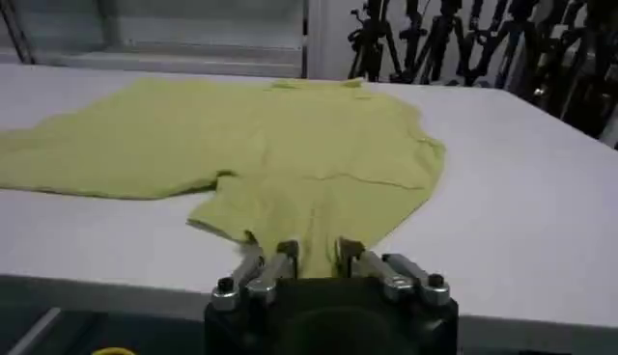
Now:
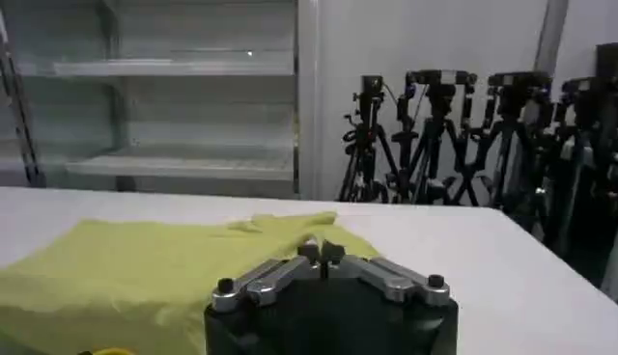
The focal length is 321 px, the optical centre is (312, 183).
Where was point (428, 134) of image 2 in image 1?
[435, 33]
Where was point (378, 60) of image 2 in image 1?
out of view
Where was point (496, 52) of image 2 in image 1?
out of view
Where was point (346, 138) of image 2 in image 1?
[351, 38]
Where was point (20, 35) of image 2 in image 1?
out of view
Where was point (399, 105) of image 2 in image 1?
[409, 0]
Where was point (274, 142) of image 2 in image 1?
[275, 38]
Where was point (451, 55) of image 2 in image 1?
out of view
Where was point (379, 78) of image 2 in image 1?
out of view
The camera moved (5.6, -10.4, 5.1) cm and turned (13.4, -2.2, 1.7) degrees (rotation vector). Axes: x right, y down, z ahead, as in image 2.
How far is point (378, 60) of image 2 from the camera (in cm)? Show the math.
Same point in image 1: out of view, so can't triangulate
Depth ≈ 154.8 cm
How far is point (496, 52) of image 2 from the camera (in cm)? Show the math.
Same point in image 1: out of view, so can't triangulate
Depth ≈ 151.1 cm
